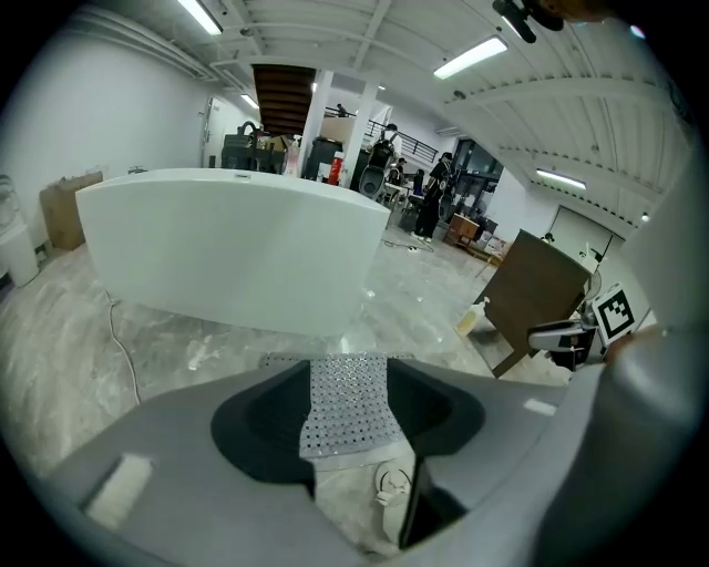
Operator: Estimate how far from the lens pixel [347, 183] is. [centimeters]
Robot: 267.6
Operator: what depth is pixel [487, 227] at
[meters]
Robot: 4.496
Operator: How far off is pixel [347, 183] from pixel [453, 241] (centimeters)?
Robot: 318.0
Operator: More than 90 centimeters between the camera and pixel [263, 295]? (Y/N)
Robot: N.
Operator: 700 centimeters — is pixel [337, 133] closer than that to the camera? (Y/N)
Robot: Y.
